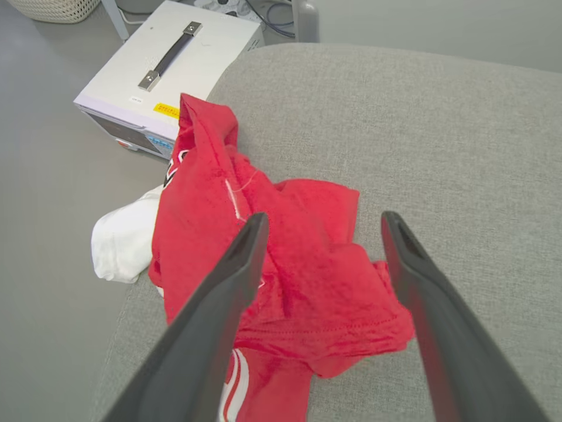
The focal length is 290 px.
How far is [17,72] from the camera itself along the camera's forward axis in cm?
92.6

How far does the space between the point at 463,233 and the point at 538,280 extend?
6.4 centimetres

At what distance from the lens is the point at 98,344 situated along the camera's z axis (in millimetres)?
624

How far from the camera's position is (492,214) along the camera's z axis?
0.218 meters

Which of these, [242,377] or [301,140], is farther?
[301,140]

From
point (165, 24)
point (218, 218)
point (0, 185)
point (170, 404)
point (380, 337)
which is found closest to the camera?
point (170, 404)

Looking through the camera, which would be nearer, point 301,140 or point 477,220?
point 477,220

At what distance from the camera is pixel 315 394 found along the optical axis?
0.202m

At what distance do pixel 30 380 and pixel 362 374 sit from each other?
2.425ft

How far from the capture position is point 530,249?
0.669ft

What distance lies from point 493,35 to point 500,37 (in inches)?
0.55

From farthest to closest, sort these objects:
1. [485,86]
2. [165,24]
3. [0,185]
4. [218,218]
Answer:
[0,185] > [165,24] > [485,86] > [218,218]

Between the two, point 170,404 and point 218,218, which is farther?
point 218,218

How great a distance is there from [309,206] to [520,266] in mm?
171

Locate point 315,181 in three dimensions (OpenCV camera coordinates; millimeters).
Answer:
(26, -22, 215)

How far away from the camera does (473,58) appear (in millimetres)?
481

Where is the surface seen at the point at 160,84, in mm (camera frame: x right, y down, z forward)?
(-240, -255, 588)

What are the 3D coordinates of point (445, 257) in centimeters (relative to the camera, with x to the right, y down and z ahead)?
(13.0, 3.6, 21.3)

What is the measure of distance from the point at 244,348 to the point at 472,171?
0.233 metres

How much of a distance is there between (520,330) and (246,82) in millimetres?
347

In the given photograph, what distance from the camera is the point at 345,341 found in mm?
159

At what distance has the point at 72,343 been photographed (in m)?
0.631

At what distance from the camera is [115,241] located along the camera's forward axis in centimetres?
25.8
